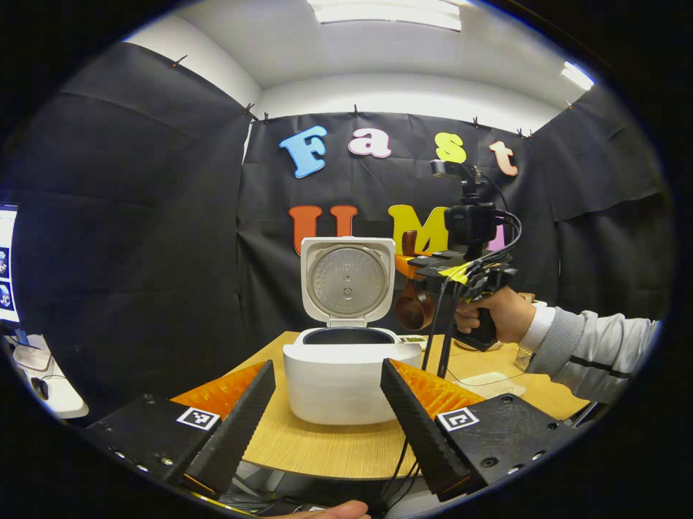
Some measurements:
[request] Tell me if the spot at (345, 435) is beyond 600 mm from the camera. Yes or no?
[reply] no
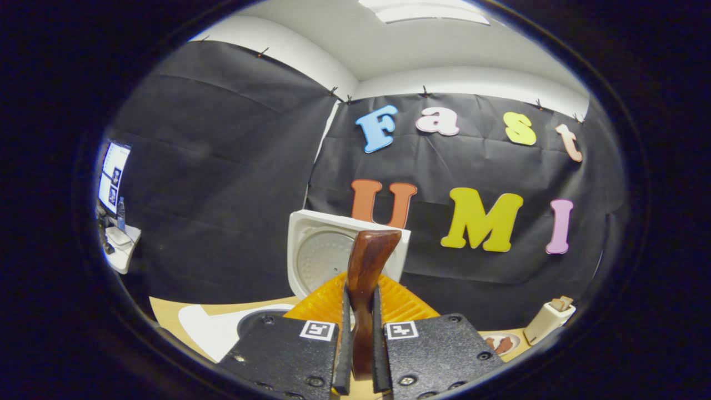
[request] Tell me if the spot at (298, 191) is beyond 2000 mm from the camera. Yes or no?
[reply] no
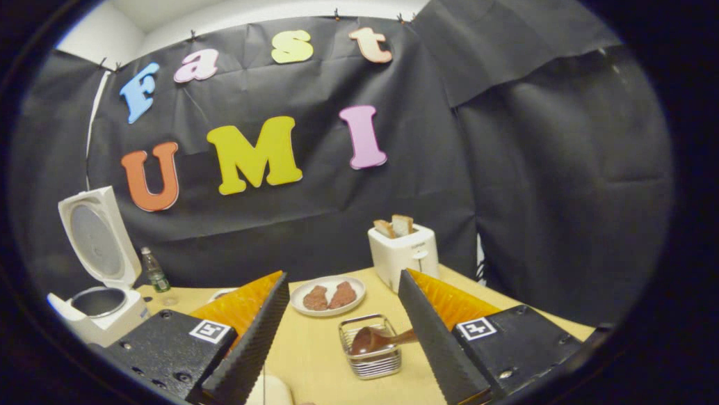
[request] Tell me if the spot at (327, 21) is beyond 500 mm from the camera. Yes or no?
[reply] yes
